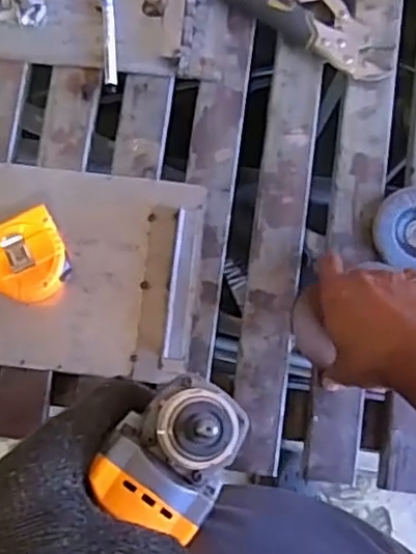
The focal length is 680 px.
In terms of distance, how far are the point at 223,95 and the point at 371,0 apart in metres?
0.190

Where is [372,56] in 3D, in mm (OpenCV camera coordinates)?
(168, -224, 726)

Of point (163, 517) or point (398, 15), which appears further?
point (398, 15)

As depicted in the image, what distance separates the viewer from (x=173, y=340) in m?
0.654

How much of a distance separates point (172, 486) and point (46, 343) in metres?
0.325

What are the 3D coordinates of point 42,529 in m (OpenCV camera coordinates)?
(-0.080, 0.121, 0.314)

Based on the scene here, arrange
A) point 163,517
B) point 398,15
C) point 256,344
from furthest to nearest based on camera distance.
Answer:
point 398,15, point 256,344, point 163,517

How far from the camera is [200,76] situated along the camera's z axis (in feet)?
2.346

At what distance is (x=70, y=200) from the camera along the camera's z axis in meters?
0.684

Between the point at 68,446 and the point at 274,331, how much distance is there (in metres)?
0.342

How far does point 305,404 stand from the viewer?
0.683m

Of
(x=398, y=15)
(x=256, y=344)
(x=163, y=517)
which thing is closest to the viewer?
(x=163, y=517)

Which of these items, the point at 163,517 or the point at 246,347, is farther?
the point at 246,347

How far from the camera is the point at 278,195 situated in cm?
70.1

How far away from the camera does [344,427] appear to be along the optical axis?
2.148 feet

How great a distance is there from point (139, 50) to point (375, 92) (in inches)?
9.73

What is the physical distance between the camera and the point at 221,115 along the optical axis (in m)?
0.710

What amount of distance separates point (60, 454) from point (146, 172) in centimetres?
39.8

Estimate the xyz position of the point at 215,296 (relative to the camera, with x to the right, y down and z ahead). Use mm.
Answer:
(6, 20, 677)

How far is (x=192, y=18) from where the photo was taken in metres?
0.720

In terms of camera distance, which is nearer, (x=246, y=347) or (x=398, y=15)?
(x=246, y=347)

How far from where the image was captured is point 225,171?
698 millimetres

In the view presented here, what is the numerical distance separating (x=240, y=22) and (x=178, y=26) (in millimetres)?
67
